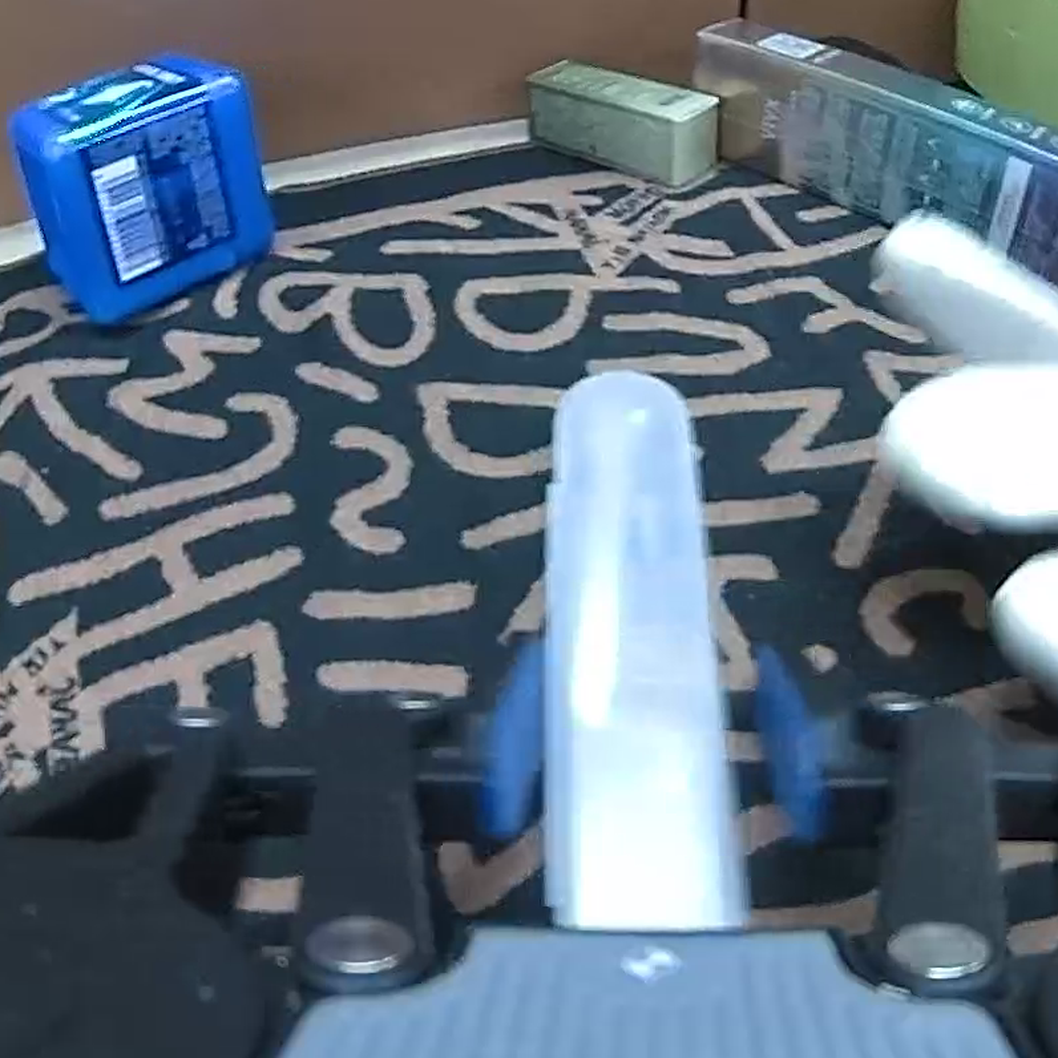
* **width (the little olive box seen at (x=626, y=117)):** 30 millimeters
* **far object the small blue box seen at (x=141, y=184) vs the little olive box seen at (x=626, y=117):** The little olive box
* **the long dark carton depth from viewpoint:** 257 millimeters
